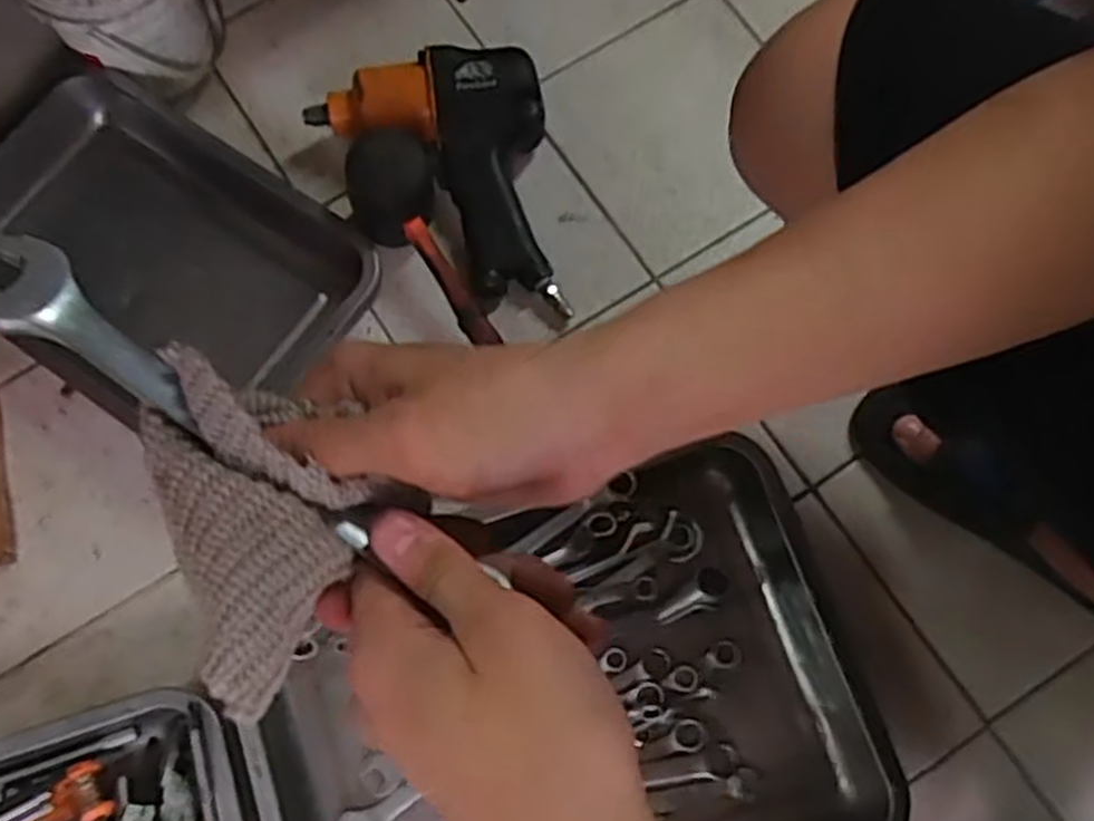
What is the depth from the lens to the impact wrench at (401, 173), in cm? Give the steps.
Edge pixels: (483, 49), (483, 314)
Real size parallel to the image plane: about 20.6 cm
Size in the image = 314 - 49 = 265 px
Focal length: about 880 px
Distance = focal length * real size / size in the image = 880 * 20.6 / 265 = 68.4 cm
